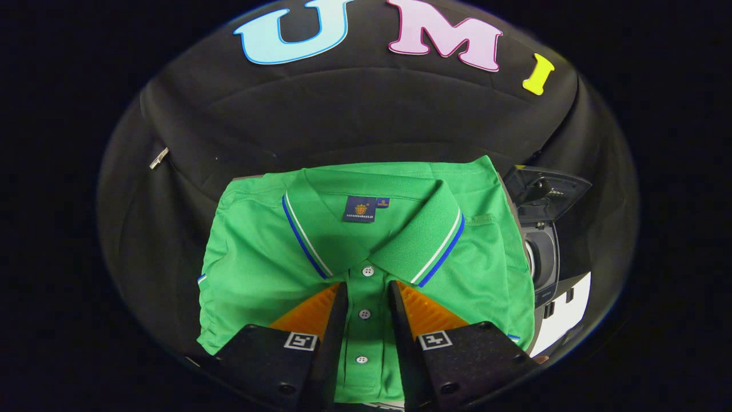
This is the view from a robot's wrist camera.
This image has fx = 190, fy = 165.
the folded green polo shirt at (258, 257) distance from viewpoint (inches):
6.5
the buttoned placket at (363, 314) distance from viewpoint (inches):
5.2
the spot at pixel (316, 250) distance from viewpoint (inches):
6.5
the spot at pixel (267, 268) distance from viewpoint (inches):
6.3
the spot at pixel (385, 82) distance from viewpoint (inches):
16.7
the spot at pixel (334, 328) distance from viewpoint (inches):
3.2
